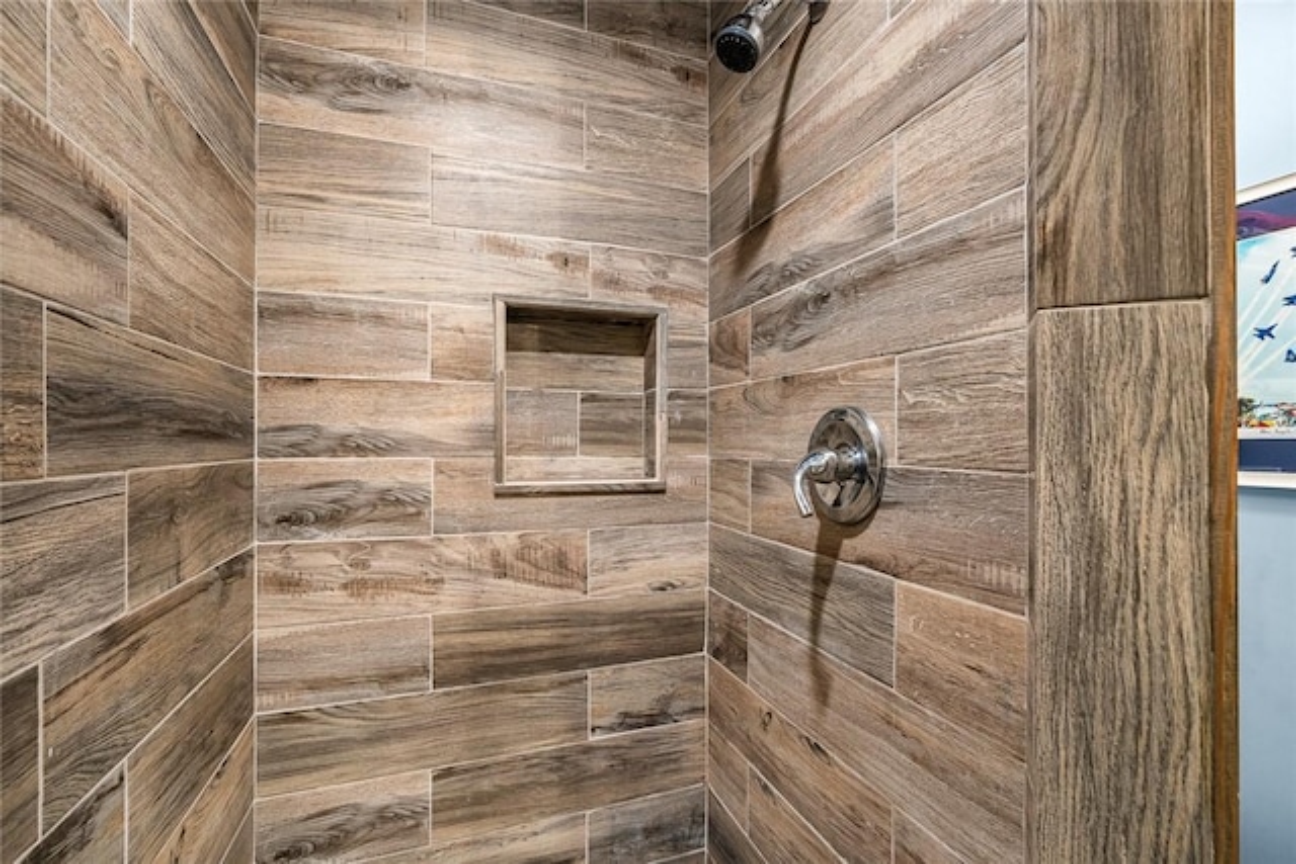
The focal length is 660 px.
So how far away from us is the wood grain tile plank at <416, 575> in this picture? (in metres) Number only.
1.17

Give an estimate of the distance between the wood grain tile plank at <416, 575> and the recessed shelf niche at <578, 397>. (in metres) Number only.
0.44

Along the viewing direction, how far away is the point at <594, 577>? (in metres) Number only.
1.27

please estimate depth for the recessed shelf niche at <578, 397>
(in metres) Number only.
1.29

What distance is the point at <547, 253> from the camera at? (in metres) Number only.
1.24

